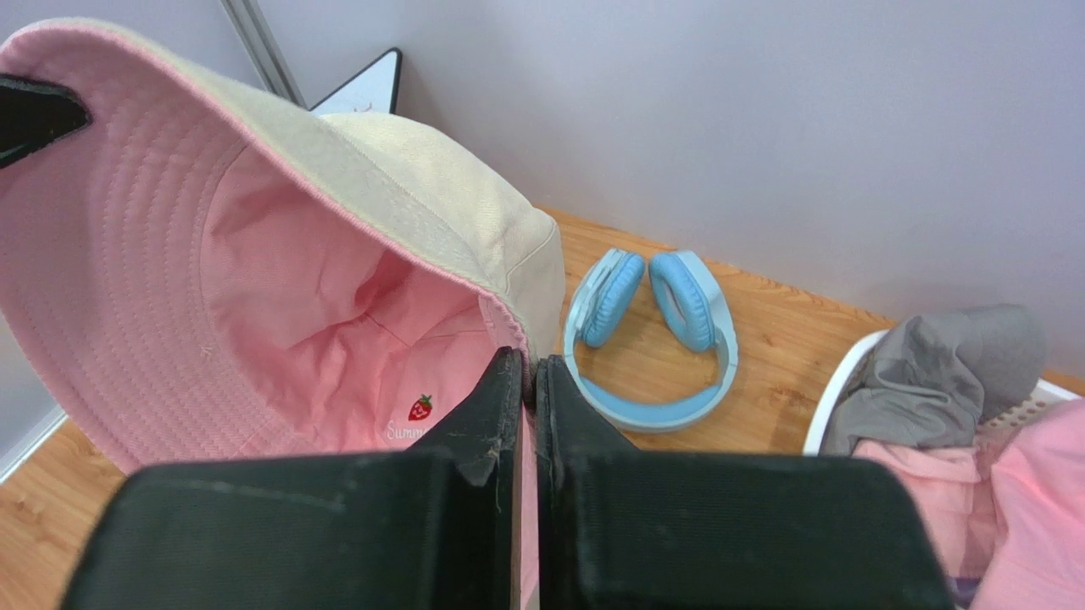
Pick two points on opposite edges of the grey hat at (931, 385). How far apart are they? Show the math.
Real span ≈ 12.1 cm
Edges: (926, 314), (936, 447)
Span in pixels = √((936 - 926)² + (447 - 314)²) = 133 px
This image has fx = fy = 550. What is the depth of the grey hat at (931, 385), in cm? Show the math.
Depth = focal length · real span / span in pixels = 550 · 12.1 / 133 = 50.0 cm
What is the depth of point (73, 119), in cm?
15.2
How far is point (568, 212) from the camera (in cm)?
76.9
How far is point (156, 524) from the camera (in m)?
0.03
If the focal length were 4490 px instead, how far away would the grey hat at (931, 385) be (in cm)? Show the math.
Depth = focal length · real span / span in pixels = 4490 · 12.1 / 133 = 408.5 cm
